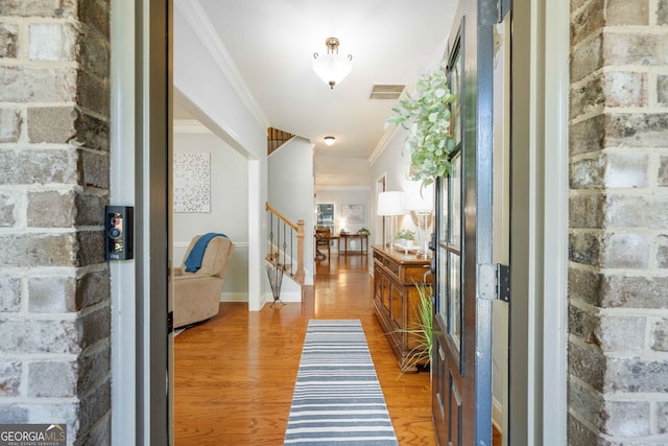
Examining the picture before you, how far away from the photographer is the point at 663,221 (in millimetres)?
578

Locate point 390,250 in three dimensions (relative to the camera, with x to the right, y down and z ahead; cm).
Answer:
(60, 29, 329)

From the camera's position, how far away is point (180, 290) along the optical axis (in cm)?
346

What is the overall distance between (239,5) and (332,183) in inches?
360

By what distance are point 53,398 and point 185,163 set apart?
4.65m

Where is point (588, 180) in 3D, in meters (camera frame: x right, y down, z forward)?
(0.50, -0.08, 0.61)

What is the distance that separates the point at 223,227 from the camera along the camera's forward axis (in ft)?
15.9

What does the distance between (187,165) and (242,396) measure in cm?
370

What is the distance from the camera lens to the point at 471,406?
928 millimetres

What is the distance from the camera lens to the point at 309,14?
2.14m

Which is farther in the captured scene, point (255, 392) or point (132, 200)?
point (255, 392)

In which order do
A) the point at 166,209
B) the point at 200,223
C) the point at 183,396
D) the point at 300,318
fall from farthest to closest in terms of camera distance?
1. the point at 200,223
2. the point at 300,318
3. the point at 183,396
4. the point at 166,209

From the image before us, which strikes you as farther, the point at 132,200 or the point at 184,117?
the point at 184,117

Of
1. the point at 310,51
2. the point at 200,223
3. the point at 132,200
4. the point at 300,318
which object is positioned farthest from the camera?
the point at 200,223

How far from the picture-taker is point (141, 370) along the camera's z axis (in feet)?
2.43

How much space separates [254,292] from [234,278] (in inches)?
27.3

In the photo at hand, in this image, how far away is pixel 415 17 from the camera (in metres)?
2.16

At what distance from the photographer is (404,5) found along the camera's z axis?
2.04 m

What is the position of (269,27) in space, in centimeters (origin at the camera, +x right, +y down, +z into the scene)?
(-48, -145, 230)

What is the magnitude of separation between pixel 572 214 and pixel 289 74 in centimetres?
292

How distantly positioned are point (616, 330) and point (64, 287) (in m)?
1.06

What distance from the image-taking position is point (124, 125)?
720 mm

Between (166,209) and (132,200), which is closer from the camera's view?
(132,200)
